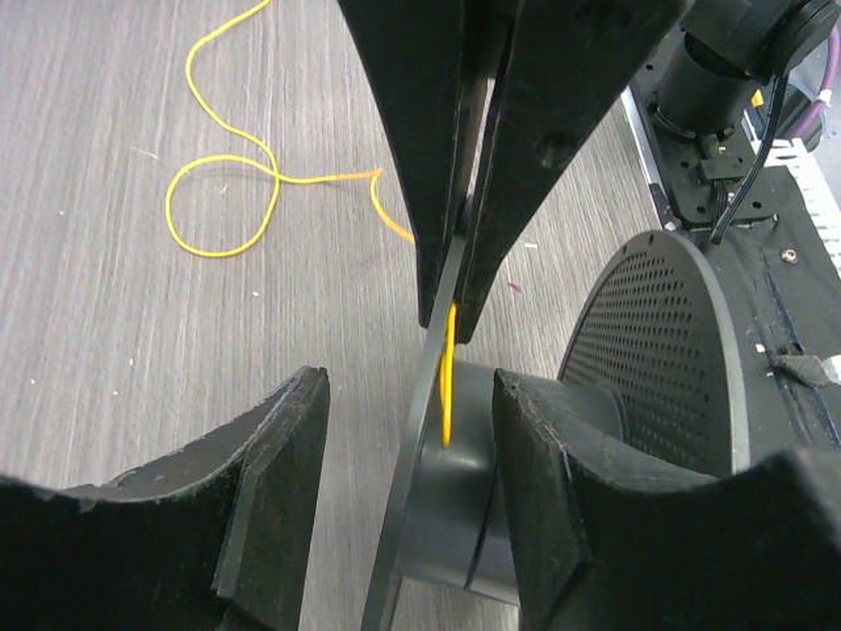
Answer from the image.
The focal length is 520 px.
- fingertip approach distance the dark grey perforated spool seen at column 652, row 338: 0.010 m
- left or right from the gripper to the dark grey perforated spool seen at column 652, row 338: right
